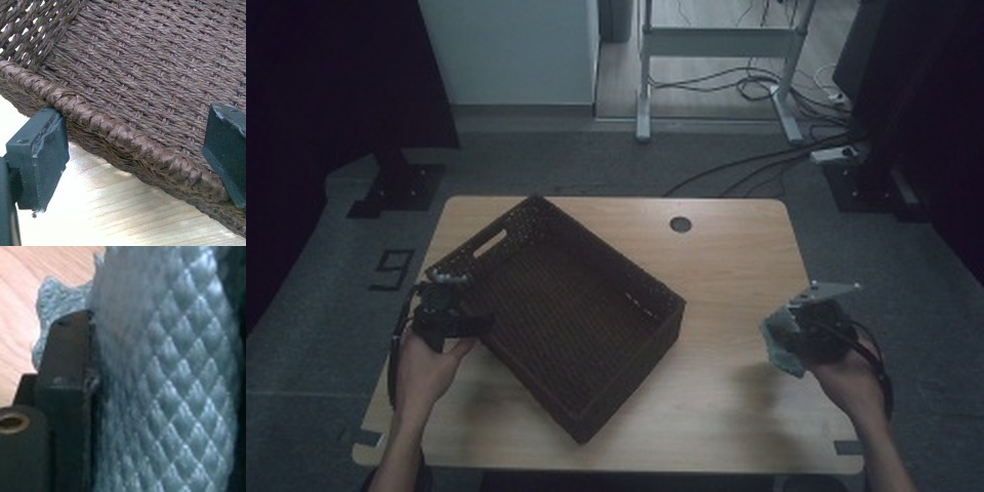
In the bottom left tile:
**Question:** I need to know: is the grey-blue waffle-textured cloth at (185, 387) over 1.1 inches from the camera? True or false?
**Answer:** true

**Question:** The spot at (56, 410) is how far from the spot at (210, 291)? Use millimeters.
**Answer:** approximately 31 millimeters

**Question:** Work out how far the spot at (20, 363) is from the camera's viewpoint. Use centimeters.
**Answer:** approximately 22.3 centimeters

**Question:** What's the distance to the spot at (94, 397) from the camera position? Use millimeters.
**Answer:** approximately 81 millimeters

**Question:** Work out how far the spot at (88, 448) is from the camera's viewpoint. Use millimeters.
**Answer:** approximately 79 millimeters

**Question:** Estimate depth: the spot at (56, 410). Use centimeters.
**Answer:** approximately 7.5 centimeters

